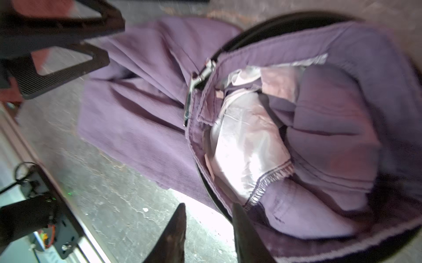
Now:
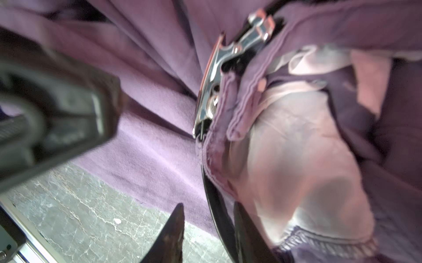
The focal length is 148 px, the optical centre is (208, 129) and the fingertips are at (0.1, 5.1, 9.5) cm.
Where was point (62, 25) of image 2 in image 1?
[117, 83]
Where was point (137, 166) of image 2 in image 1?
[157, 159]
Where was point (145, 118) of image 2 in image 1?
[159, 123]
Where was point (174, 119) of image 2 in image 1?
[176, 123]
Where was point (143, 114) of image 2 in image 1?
[158, 121]
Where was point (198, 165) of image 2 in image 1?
[190, 148]
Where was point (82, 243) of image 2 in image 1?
[121, 232]
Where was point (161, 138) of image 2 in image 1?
[169, 134]
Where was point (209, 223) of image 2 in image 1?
[208, 198]
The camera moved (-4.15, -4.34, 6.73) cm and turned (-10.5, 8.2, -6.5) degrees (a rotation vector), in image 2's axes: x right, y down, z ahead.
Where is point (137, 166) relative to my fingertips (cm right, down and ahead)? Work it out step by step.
Match in image 1: (157, 159)
Lens distortion: small
Without the rotation = (157, 159) rotated by (10.5, -8.2, 6.5) degrees = (131, 125)
Shift in y = 125 - 166 = -41 px
Pixels from centre = 125 - 129 = -4 px
Depth = (focal length * move down - pixels from centre * move ahead) / shift = (148 * (-4.34) - (-4) * 6.73) / (-41) = (-642.32 - (-26.92)) / (-41) = -615.4 / (-41) = 15.0 cm
Right of the camera ≈ -7.2 cm
Down from the camera ≈ 3.5 cm
Offset = (right, down, depth) - fingertips = (-7.2, 3.5, 15.0) - (0.1, 5.1, 9.5) = (-7.3, -1.6, 5.5) cm
Between the fingers? no
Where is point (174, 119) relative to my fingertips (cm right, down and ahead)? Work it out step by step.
Match in image 1: (176, 123)
Lens distortion: small
Without the rotation = (176, 123) rotated by (10.5, -8.2, 6.5) degrees = (154, 89)
Shift in y = 89 - 119 = -30 px
Pixels from centre = 89 - 129 = -40 px
Depth = (focal length * move down - pixels from centre * move ahead) / shift = (148 * (-4.34) - (-40) * 6.73) / (-30) = (-642.32 - (-269.2)) / (-30) = -373.12 / (-30) = 12.4 cm
Right of the camera = (x - centre x) * depth / focal length = (174 - 208) * 12.4 / 148 = -2.8 cm
Down from the camera = (y - centre y) * depth / focal length = (119 - 129) * 12.4 / 148 = -0.8 cm
Offset = (right, down, depth) - fingertips = (-2.8, -0.8, 12.4) - (0.1, 5.1, 9.5) = (-2.9, -5.9, 2.9) cm
Between the fingers? no
